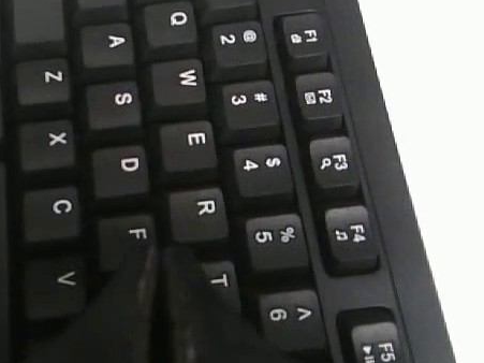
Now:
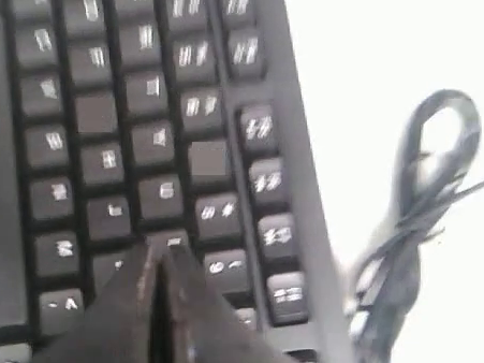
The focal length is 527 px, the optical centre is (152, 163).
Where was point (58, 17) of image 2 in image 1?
[82, 166]
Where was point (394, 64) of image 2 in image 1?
out of view
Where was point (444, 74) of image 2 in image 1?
out of view
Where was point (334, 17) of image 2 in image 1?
[456, 163]
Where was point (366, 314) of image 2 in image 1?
out of view
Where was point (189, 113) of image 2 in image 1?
[275, 322]
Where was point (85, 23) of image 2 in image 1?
[121, 176]
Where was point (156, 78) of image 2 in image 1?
[224, 264]
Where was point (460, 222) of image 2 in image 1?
out of view
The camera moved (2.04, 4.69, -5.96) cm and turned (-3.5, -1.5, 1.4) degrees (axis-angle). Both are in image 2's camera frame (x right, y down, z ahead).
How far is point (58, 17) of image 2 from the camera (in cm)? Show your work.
Match in image 1: (82, 166)
Lens distortion: small
With the camera's turn undone = (82, 166) rotated by (3.5, 1.5, -1.4) degrees = (96, 135)
Parallax in y = 135 - 17 = 118 px
Pixels from centre = 135 - 163 = -28 px
Depth = (focal length * move down - pixels from centre * move ahead) / parallax = (527 * 4.69 - (-28) * (-5.96)) / 118 = (2471.63 - 166.88) / 118 = 2304.75 / 118 = 19.5 cm
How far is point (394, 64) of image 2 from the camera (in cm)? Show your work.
Match in image 1: out of view, so can't triangulate
Depth ~ 21.0 cm
